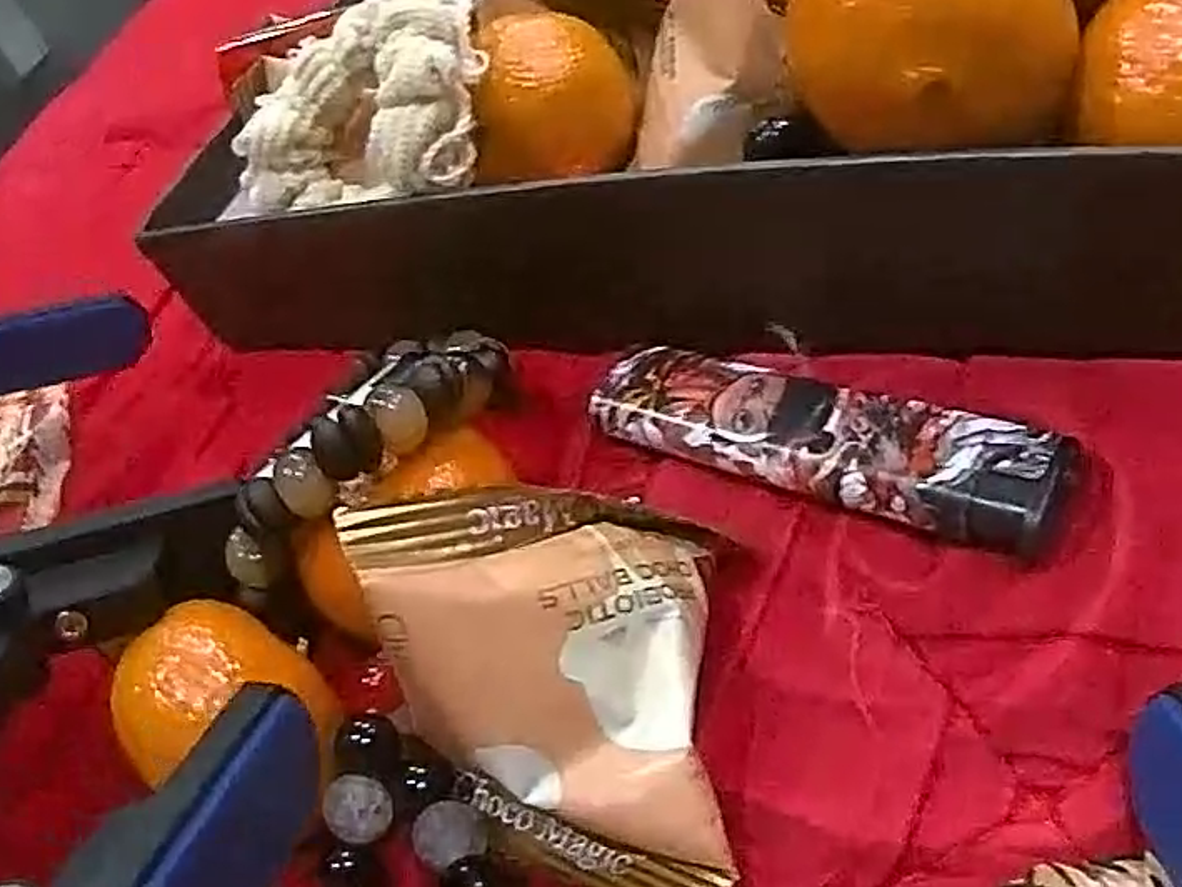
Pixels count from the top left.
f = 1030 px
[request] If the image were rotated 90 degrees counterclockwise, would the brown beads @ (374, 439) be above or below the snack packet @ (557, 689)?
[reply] below
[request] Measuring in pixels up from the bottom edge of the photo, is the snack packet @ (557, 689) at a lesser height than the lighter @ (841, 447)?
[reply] yes
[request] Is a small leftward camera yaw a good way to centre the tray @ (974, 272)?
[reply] no
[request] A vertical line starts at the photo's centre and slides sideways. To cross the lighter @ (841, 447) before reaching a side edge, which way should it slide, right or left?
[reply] right
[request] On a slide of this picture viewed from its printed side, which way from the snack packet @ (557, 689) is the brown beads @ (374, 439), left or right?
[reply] left
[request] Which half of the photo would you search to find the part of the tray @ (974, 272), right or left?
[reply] right
